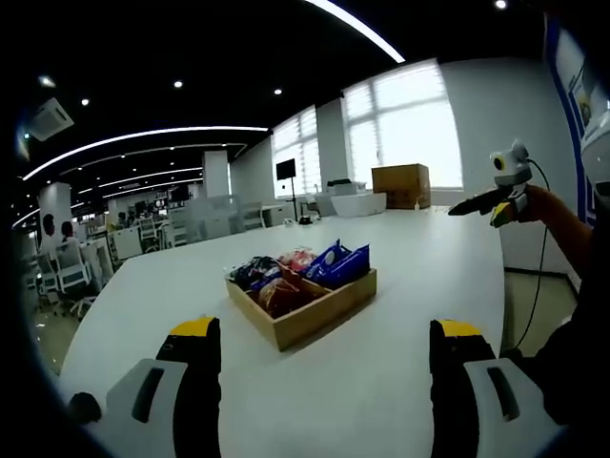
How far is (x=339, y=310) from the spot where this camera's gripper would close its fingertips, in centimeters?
17.3

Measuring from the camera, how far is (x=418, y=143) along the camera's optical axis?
2213mm

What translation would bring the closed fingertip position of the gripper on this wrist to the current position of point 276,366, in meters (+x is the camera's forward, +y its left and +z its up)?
(0.063, 0.048, -0.108)

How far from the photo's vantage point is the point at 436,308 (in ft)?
0.85

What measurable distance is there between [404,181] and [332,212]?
694 mm

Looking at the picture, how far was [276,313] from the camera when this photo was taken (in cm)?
24.8

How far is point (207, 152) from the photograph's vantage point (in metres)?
4.93

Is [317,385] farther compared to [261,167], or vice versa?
[261,167]

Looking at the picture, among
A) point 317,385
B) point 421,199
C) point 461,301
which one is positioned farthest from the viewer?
point 421,199

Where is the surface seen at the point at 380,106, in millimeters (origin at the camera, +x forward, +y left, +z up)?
(2465, -884, 1814)

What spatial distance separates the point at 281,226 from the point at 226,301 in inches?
35.81

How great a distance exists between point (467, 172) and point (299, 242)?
86.03 inches

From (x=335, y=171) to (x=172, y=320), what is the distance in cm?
330.1

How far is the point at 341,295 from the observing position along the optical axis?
27.9 centimetres

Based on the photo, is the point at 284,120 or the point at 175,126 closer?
the point at 175,126

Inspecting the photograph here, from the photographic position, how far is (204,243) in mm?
895

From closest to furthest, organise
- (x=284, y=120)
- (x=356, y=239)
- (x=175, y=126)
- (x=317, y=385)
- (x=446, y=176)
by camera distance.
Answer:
(x=317, y=385), (x=356, y=239), (x=446, y=176), (x=175, y=126), (x=284, y=120)

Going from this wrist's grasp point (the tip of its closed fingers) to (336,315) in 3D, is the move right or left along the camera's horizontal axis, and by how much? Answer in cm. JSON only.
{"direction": "right", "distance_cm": 2.6}

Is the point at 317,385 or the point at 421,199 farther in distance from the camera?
the point at 421,199

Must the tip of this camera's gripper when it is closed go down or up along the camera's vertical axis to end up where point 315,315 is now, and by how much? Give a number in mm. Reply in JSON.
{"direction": "down", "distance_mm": 62}

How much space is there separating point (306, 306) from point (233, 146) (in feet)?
21.08

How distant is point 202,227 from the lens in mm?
1240

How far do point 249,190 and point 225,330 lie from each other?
20.412ft

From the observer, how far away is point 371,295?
1.093ft

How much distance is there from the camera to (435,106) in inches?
74.35

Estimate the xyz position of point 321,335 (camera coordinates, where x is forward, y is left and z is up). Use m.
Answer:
(0.244, -0.001, -0.143)

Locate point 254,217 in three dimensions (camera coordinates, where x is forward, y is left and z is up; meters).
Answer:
(3.316, 1.152, 0.210)
